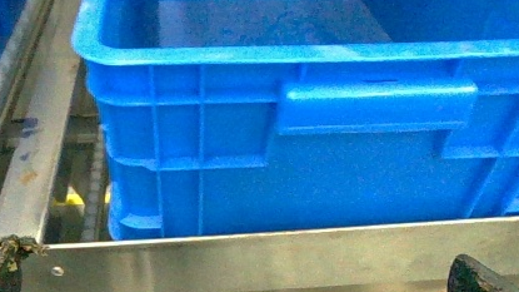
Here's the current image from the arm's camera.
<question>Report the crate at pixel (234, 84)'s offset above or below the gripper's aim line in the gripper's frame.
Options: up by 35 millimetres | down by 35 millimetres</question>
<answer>down by 35 millimetres</answer>
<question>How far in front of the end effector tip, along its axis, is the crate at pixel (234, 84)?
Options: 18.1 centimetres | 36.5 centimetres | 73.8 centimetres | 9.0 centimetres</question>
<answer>18.1 centimetres</answer>
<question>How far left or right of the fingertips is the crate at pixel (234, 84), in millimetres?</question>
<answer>right by 14 millimetres</answer>
